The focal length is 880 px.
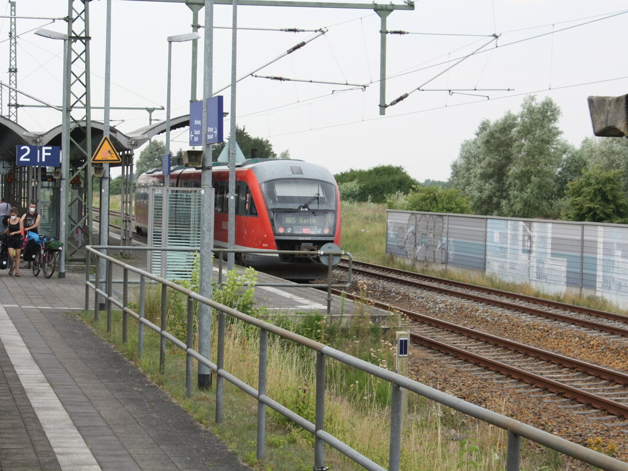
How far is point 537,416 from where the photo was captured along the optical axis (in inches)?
380

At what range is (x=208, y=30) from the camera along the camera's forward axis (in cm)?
816

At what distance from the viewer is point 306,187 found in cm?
2261

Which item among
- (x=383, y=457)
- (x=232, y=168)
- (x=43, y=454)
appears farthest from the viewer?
(x=232, y=168)

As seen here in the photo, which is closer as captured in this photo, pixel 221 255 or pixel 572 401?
pixel 572 401

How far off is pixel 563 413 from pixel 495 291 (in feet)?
36.5

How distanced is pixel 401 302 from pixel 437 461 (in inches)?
571

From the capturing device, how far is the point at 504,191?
63.3 meters

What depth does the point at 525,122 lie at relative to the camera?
6169 centimetres

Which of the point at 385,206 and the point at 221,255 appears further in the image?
the point at 385,206

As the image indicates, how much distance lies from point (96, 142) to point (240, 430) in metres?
22.4

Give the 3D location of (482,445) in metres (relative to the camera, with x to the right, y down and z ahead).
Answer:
(0.89, 1.10, 4.61)

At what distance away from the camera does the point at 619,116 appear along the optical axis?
4.53 metres

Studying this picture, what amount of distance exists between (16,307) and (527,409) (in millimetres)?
8159

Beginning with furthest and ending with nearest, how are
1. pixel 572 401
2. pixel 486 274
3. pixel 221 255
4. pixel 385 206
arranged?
pixel 385 206 → pixel 486 274 → pixel 221 255 → pixel 572 401

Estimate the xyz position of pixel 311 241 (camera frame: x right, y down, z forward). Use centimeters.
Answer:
(-7, 14, 2224)

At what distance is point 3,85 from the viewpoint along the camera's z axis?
23.2 metres

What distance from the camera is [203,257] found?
8.47m

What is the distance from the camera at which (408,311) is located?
16.9 m

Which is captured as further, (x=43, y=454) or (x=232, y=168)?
(x=232, y=168)

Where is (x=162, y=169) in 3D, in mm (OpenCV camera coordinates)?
(-6106, -2639, 35365)

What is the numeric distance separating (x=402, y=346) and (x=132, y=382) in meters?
2.91

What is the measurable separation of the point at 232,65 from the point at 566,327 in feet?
30.1
